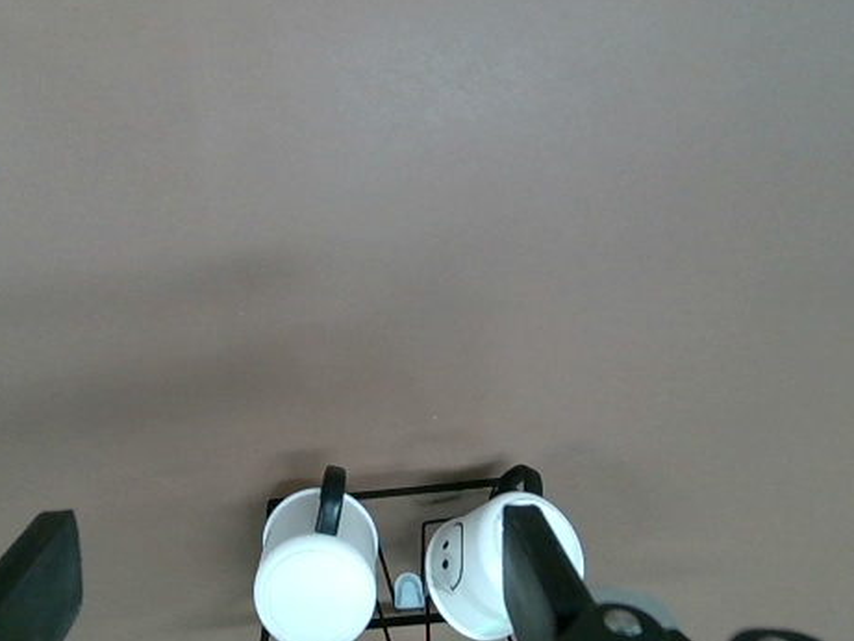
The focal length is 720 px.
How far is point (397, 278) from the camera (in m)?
0.62
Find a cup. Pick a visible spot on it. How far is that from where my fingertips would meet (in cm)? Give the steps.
Where the fingertips would meet: at (292, 519), depth ~ 16.4 cm
Cup: at (317, 571), depth ~ 50.1 cm
Forward = object depth - fingertip depth = 50.1 - 16.4 = 33.7 cm
Right of the fingertips ~ -0.5 cm
Down from the fingertips ~ 16.0 cm
Straight-line distance = sqrt(forward**2 + right**2 + down**2) = sqrt(33.7**2 + (-0.5)**2 + 16.0**2) = 37.3 cm
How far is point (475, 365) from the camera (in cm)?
63.2
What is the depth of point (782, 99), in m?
0.59
